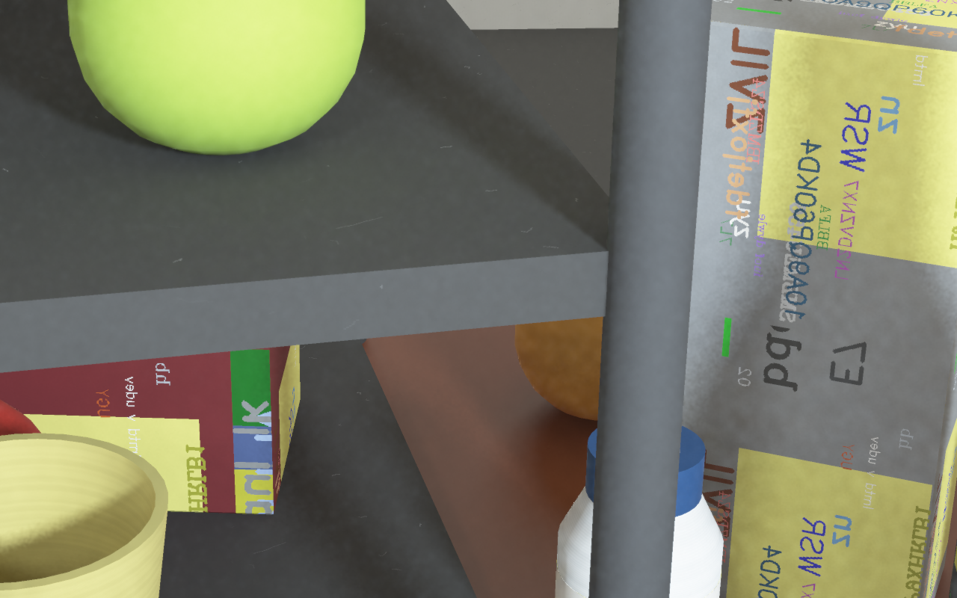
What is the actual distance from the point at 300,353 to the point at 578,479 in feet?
0.381

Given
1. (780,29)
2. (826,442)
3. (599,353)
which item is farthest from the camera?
(599,353)

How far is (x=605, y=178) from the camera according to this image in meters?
3.421

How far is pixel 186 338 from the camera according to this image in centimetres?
38.1

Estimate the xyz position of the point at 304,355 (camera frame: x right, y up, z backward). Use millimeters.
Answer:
(-62, -20, -717)

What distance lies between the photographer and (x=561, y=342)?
67.6cm

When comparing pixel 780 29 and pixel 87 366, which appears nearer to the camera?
pixel 780 29

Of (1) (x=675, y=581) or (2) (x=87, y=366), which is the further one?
(2) (x=87, y=366)

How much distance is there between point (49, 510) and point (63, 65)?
11.1 cm

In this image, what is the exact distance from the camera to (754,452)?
552 millimetres

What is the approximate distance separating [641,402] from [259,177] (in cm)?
9.6

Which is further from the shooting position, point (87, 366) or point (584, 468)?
point (584, 468)

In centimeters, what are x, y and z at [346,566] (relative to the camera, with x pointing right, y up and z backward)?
(-3.9, -7.9, -59.2)

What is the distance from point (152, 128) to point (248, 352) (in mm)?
180

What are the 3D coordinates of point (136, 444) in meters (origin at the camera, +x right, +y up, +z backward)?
(-0.104, -0.044, -0.607)

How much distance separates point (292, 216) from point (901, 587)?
23.2cm

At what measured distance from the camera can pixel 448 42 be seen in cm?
51.5

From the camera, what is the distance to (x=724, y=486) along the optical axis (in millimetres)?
560

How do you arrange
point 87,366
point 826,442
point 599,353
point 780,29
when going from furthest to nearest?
point 599,353 > point 87,366 > point 826,442 > point 780,29

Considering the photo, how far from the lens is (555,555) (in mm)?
626

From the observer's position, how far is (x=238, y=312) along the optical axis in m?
0.381

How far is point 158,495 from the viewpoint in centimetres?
47.1

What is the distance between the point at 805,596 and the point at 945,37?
0.540ft
